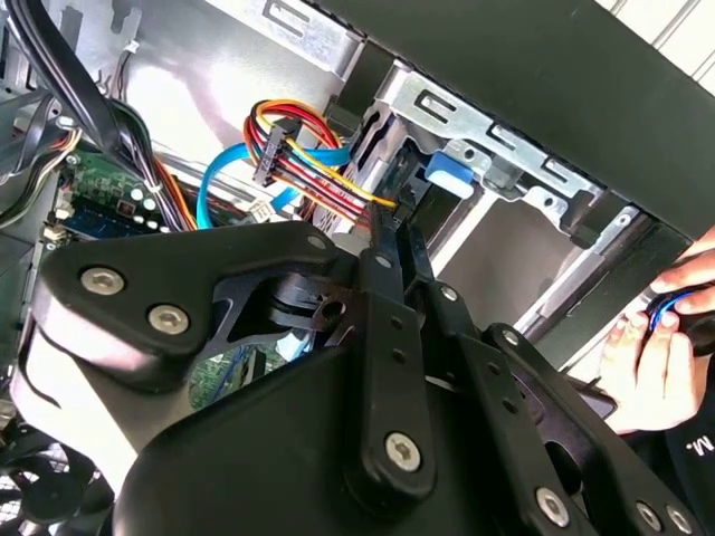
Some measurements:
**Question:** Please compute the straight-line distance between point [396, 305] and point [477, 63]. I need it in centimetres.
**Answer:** roughly 6.9 cm

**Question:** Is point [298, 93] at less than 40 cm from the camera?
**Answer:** Yes

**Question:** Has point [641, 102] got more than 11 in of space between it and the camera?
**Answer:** No

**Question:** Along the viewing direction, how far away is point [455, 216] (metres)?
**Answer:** Depth: 0.165 m.

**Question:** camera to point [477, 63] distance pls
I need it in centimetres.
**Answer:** Roughly 11.7 cm from the viewpoint.

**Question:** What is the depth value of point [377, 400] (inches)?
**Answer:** 2.8 in.

